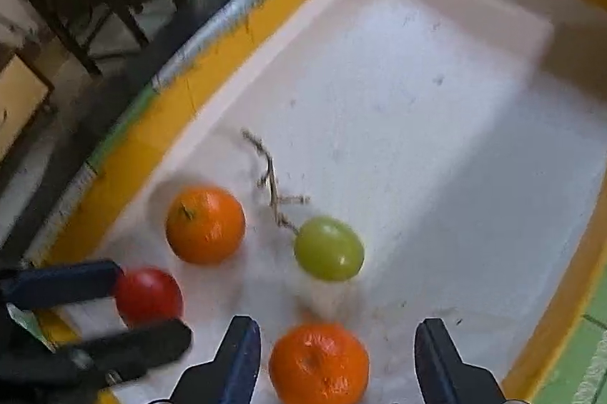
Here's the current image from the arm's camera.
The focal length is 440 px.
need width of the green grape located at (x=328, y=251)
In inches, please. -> 1.1 in
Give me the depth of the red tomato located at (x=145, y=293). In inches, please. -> 6.5 in
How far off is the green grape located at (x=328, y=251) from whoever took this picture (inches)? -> 6.7 in
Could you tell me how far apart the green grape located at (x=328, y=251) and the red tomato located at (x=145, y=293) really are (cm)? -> 7.6 cm
